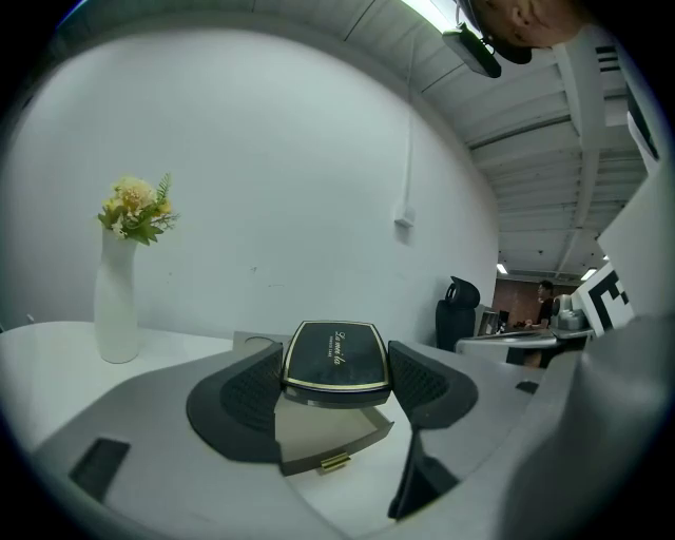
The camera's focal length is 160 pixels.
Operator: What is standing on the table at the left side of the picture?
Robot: A white vase with flowers
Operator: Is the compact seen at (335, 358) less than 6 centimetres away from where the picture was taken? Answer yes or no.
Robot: no
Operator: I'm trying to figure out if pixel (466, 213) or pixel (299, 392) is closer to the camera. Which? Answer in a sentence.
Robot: Pixel (299, 392) sits closer.
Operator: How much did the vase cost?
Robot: I can't tell the vase's price from the photo.
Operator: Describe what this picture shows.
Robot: A gripper with black fingertips holds a dark case with gold trim above a white table, with a vase of flowers to the left and a person partly visible at the top right.
